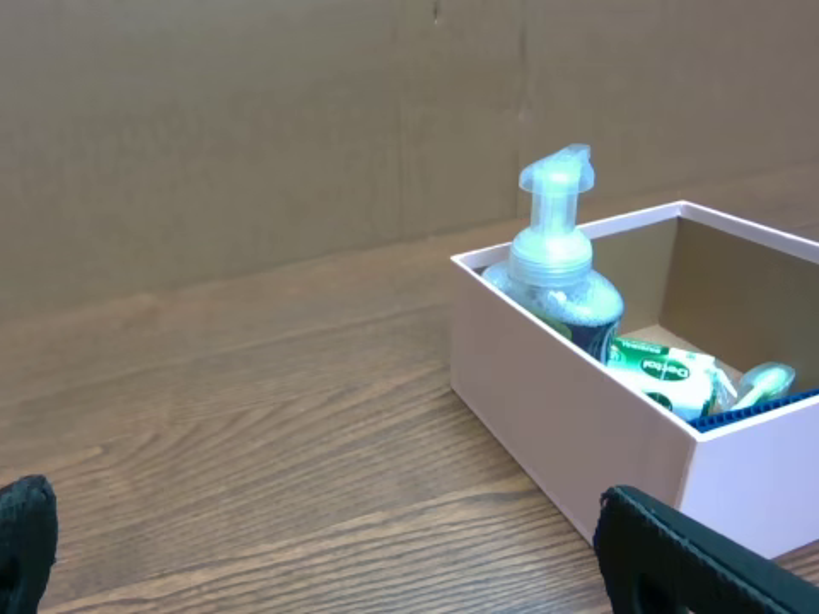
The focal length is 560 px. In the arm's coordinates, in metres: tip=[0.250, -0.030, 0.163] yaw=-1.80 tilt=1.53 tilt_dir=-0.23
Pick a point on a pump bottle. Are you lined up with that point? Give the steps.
Pump bottle: pixel (555, 256)
Going straight down, the gripper lands: below the picture
Error right in the picture ≈ 0.113 m
Error up in the picture ≈ 0.198 m
Picture right, in the arm's axes = (cos(yaw), sin(yaw)) = (cos(-1.80), sin(-1.80)) = (-0.227, -0.974)
Picture up, in the arm's axes = (-sin(yaw), cos(yaw)) = (0.974, -0.227)
Move = error right · picture right + error up · picture up = 0.113 · (-0.227, -0.974) + 0.198 · (0.974, -0.227) = (0.167, -0.155) m
Target = tip + move = (0.250, -0.030) + (0.167, -0.155) = (0.417, -0.185) m
Length of the move = √(0.167² + (-0.155)²) = 0.228 m
Lined up (within 0.02 m)? 0.228 ≥ 0.02, so no
